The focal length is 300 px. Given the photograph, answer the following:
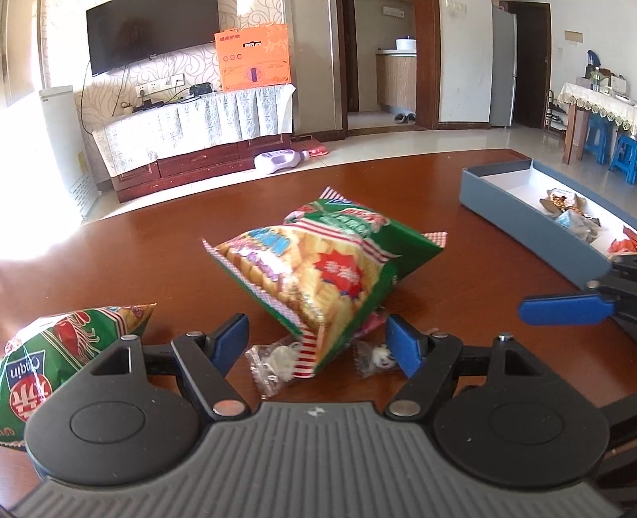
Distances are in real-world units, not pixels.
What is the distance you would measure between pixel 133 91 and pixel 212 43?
0.639 metres

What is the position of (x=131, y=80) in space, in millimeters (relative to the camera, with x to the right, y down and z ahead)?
(-1287, -1168, 1509)

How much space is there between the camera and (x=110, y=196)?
1697 mm

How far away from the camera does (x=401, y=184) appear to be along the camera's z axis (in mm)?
366

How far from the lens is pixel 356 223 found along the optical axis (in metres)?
0.161

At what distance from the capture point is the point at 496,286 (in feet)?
0.677

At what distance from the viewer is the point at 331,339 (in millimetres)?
130

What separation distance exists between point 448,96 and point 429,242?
115.86 inches

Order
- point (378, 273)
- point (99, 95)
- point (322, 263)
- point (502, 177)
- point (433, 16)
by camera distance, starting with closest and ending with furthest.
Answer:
1. point (322, 263)
2. point (378, 273)
3. point (502, 177)
4. point (99, 95)
5. point (433, 16)

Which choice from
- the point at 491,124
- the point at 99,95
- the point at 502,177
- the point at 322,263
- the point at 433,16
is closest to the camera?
the point at 322,263

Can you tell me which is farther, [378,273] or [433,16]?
[433,16]

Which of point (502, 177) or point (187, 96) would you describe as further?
point (187, 96)

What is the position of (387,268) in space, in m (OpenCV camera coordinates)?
(0.043, 0.012, 0.186)

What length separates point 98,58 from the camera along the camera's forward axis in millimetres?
1255

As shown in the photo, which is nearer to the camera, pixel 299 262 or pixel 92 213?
pixel 299 262

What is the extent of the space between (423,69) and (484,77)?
78.0 cm

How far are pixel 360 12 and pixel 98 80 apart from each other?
2983mm

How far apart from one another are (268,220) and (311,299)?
0.189 metres

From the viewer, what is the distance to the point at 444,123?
2578mm

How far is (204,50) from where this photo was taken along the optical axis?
1605mm

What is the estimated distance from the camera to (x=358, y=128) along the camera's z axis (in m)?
2.546

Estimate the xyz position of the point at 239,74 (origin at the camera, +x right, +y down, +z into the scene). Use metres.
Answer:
(-0.453, -1.000, 1.455)

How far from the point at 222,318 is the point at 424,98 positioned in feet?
9.710
